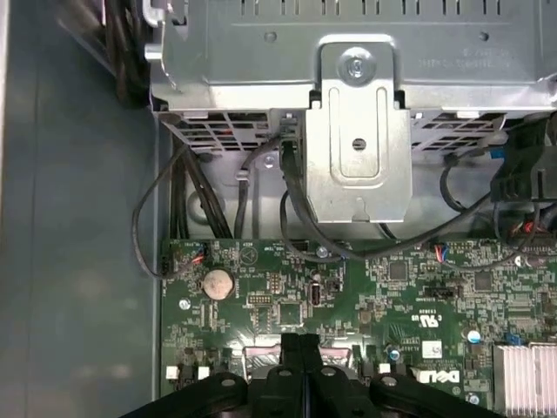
Prompt: Distance of the coin battery at pixel (215, 284) from the lens? Roughly is fine.
Response: about 23cm

Prompt: Please tell me the depth of the metal drive cage at pixel (357, 138) as seen from the camera. Roughly is fine.
Response: about 16cm

Prompt: Would the coin battery at pixel (215, 284) go between two walls 0.91cm apart? Write 1 for yes and 0 for no.
Response: 0

